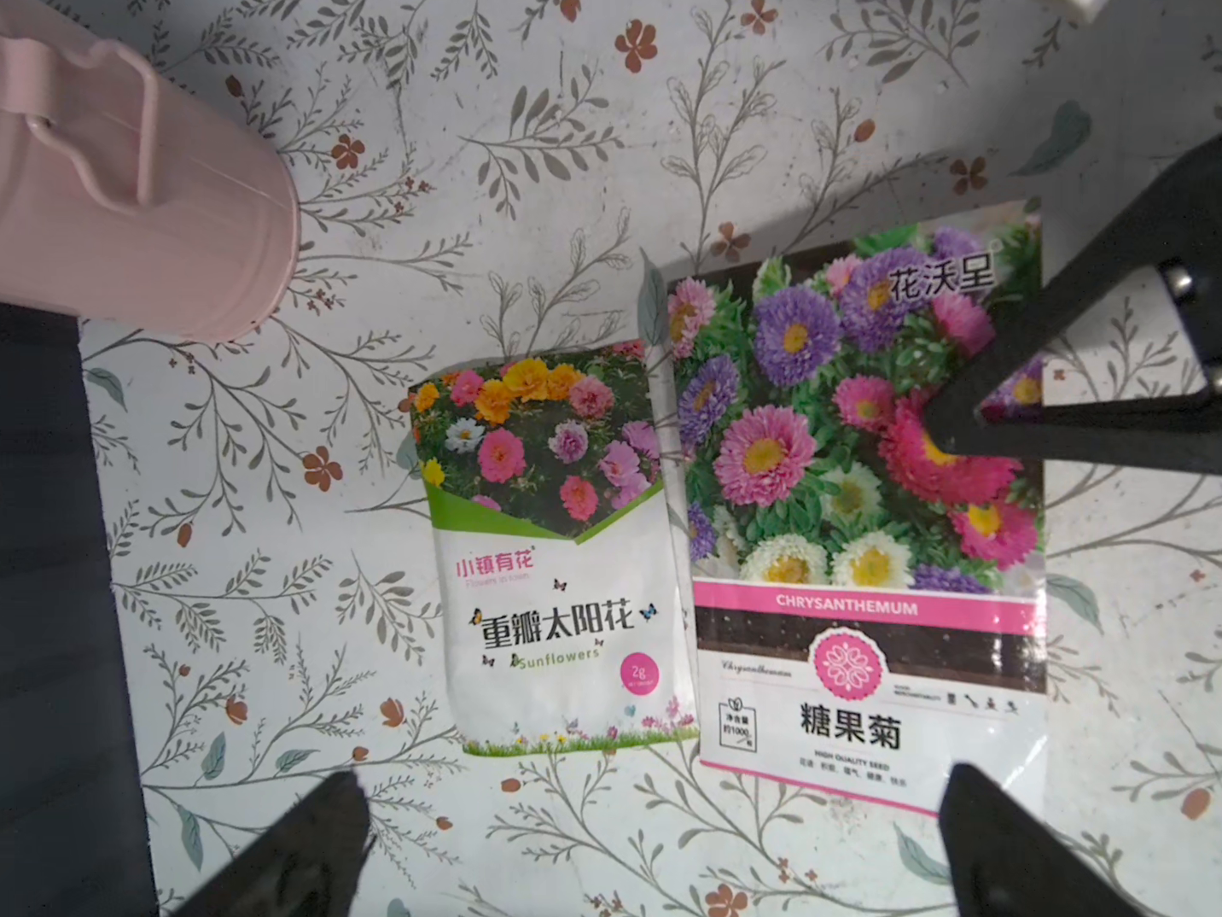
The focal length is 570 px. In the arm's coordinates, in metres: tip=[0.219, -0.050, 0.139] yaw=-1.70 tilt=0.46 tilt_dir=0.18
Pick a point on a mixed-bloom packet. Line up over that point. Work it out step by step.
Mixed-bloom packet: at (537, 443)
Where the gripper would land: (691, 604)
Gap right in the image ≈ -0.062 m
Gap up in the image ≈ 0.058 m
Image right, in the arm's axes = (cos(yaw), sin(yaw)) = (cos(-1.70), sin(-1.70)) = (-0.129, -0.992)
Image up, in the arm's axes = (-sin(yaw), cos(yaw)) = (0.992, -0.129)
Move = gap right × image right + gap up × image up = -0.062 × (-0.129, -0.992) + 0.058 × (0.992, -0.129) = (0.066, 0.054) m
Target = tip + move = (0.219, -0.050) + (0.066, 0.054) = (0.285, 0.004) m
Length of the move = √(0.066² + 0.054²) = 0.085 m
Lined up before the move (within 0.02 m)? 0.085 ≥ 0.02, so no
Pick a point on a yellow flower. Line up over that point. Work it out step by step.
Yellow flower: at (491, 404)
Where the gripper would land: (691, 604)
Gap right in the image ≈ -0.080 m
Gap up in the image ≈ 0.072 m
Image right, in the arm's axes = (cos(yaw), sin(yaw)) = (cos(-1.70), sin(-1.70)) = (-0.129, -0.992)
Image up, in the arm's axes = (-sin(yaw), cos(yaw)) = (0.992, -0.129)
Move = gap right × image right + gap up × image up = -0.080 × (-0.129, -0.992) + 0.072 × (0.992, -0.129) = (0.082, 0.070) m
Target = tip + move = (0.219, -0.050) + (0.082, 0.070) = (0.301, 0.020) m
Length of the move = √(0.082² + 0.070²) = 0.108 m
Lined up before the move (within 0.02 m)? 0.108 ≥ 0.02, so no
